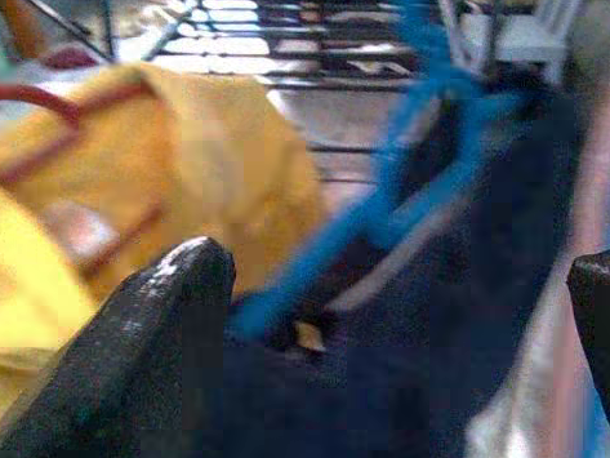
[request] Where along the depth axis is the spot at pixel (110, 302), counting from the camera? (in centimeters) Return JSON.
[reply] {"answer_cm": 7.6}
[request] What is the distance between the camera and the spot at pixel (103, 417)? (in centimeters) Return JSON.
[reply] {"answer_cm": 5.9}
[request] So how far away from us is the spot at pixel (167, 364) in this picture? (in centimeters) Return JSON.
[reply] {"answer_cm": 7.2}
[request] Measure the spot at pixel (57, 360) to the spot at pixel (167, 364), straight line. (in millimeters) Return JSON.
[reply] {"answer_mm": 13}
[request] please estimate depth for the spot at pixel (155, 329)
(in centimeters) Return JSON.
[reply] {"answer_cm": 6.8}
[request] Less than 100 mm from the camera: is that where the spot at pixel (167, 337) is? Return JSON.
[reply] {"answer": true}
